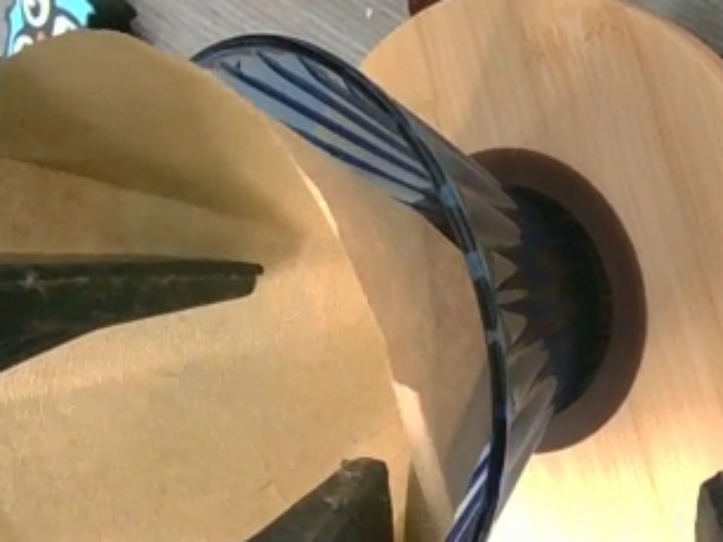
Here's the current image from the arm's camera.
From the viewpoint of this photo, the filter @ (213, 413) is 19 cm away.
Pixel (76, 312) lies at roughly 16 cm from the camera.
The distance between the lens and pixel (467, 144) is 20 cm.
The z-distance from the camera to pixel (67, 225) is 18 cm.
